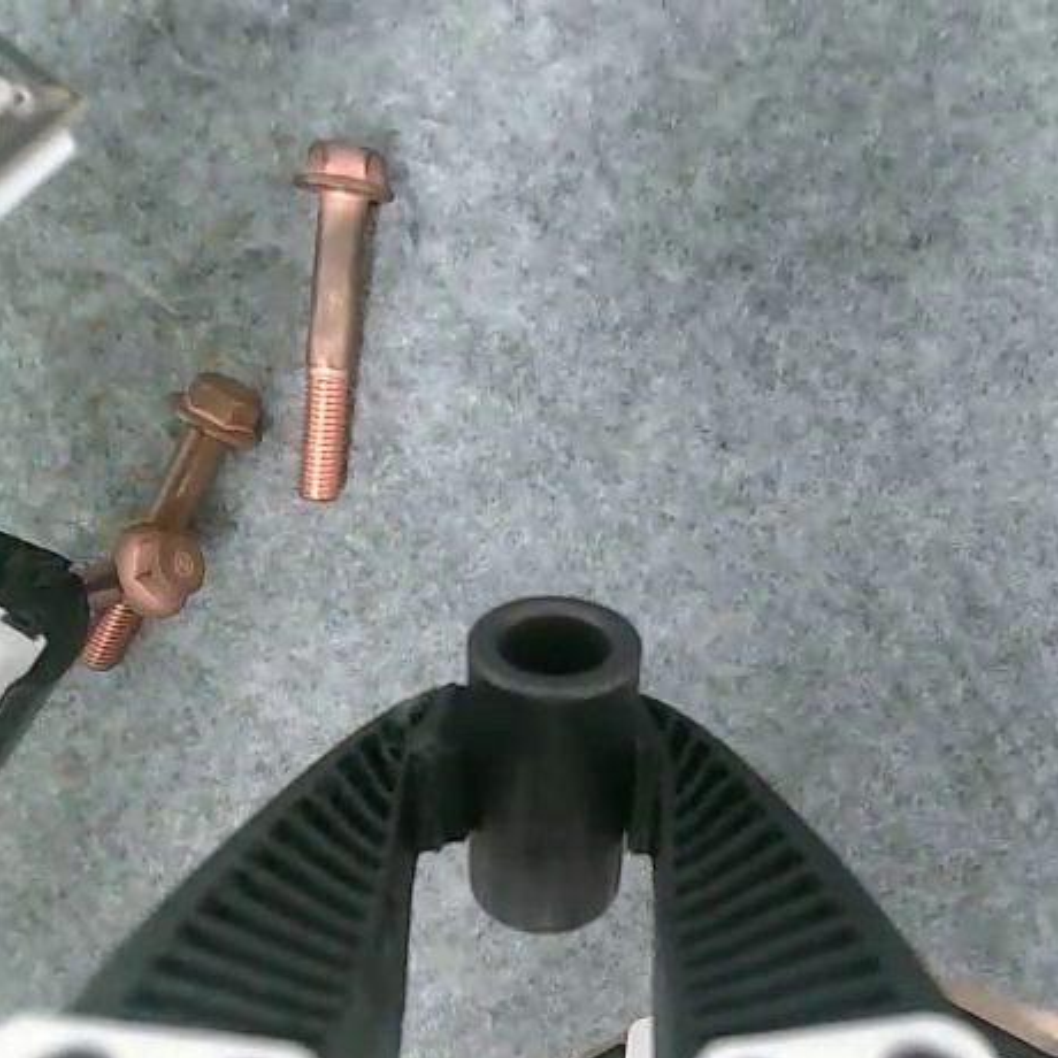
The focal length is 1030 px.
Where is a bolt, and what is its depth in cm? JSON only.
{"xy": [346, 178], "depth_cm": 21.5}
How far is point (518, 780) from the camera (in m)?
0.116
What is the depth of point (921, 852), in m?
0.232
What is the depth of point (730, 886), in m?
0.096
